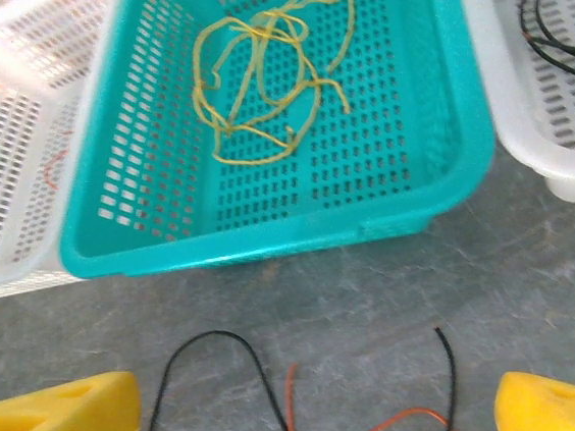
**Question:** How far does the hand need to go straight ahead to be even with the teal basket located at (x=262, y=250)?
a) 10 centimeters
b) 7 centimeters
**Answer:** a

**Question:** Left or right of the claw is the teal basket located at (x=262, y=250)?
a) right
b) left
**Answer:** b

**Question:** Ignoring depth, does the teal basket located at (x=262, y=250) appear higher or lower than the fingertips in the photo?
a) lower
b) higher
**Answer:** b

